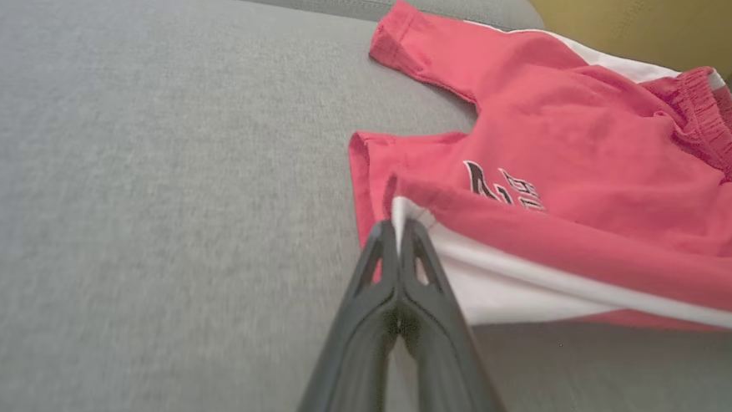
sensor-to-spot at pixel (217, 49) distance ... 25.2 cm
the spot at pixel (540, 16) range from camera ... 62.8 cm
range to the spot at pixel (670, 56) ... 56.9 cm
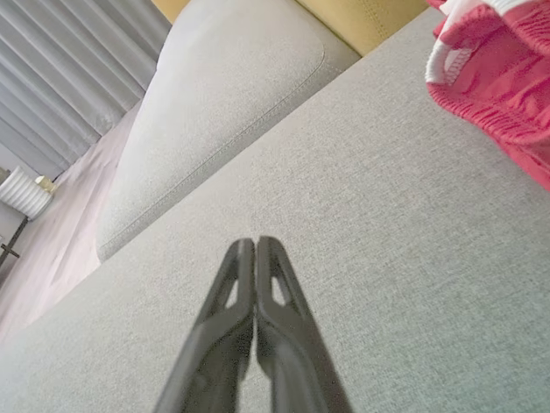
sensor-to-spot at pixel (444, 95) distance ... 21.2 cm
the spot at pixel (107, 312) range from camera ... 40.7 cm
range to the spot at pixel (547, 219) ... 19.3 cm
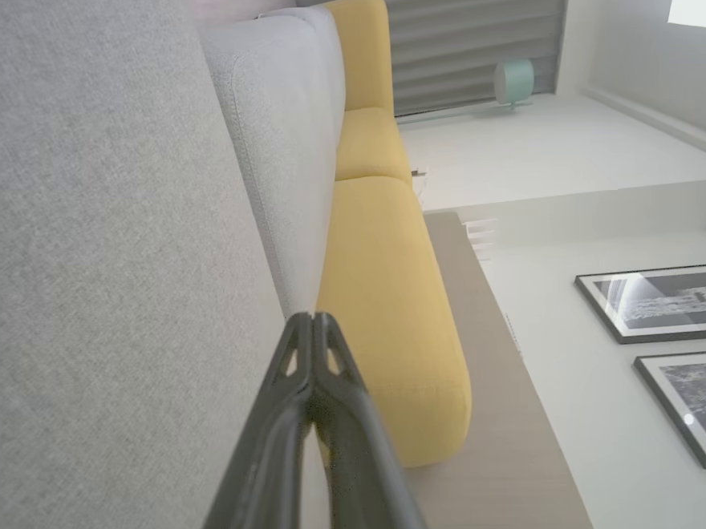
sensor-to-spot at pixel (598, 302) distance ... 172.6 cm
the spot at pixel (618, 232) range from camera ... 213.7 cm
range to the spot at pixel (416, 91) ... 364.2 cm
